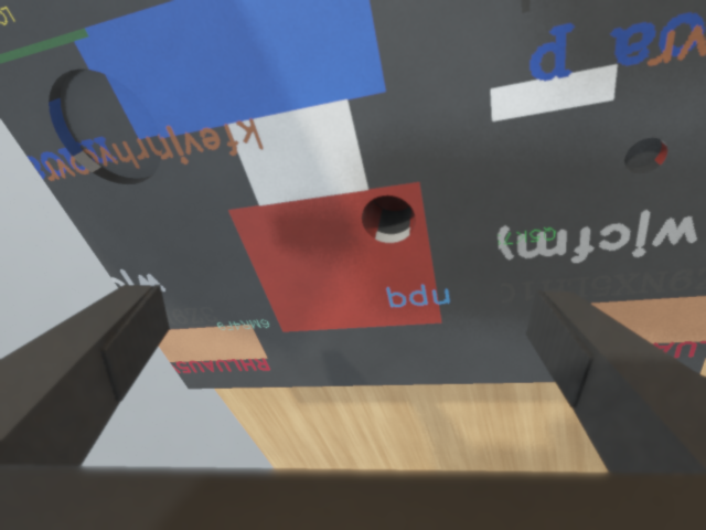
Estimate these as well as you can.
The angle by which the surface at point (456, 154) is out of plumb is 90 degrees.
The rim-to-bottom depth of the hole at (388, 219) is 2 centimeters.
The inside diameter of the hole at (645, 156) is 1 centimeter.
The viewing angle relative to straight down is 38 degrees.
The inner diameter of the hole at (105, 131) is 4 centimeters.
